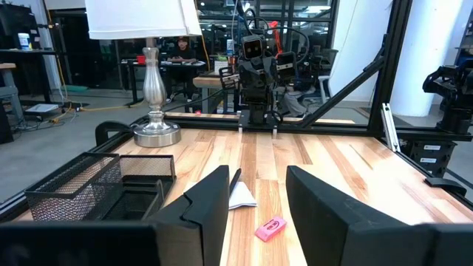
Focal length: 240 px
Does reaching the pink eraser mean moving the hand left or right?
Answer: Relative to my fingers, the pink eraser is on my right.
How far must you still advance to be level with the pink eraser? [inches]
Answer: For the fingertips to be even with the pink eraser, the arm must advance 7.2 inches.
